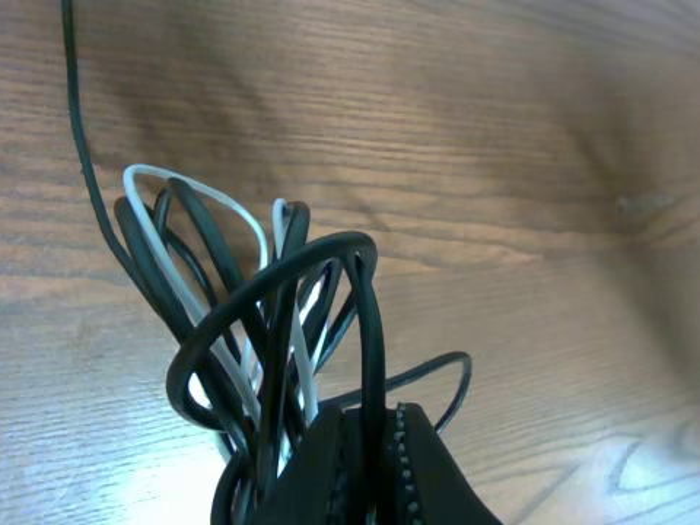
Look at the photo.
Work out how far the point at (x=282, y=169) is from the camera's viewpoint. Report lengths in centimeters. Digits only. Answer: 29.7
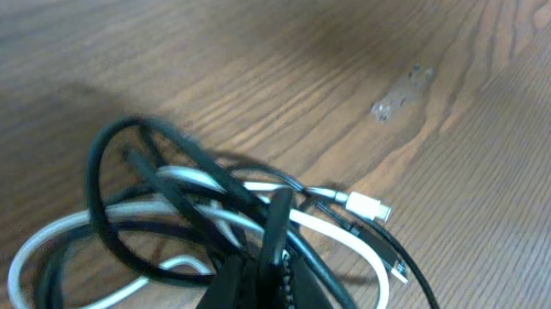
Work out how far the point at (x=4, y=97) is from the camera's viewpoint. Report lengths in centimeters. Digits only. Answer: 17.4
